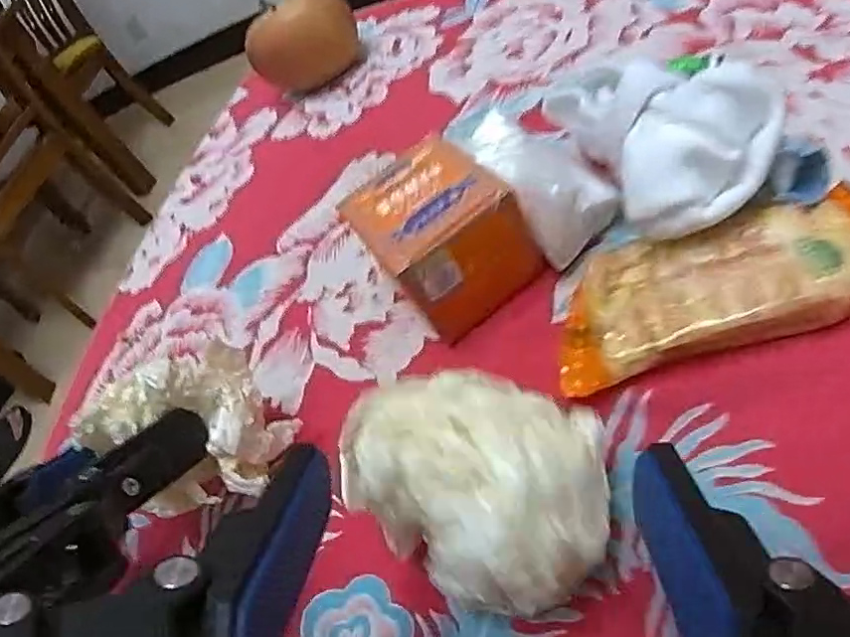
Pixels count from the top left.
If the snack packet at column 775, row 269 were knocked straight sideways toward the farther of the photo's left and right edges, which edge would it head for, left or right? -> Left
In a left-right mirrored copy of this photo, which side shows the white cloth at column 687, row 148, left or right? -> Left
Which edge of the photo, right or left, is the snack packet at column 775, row 269 nearer to? -> Right
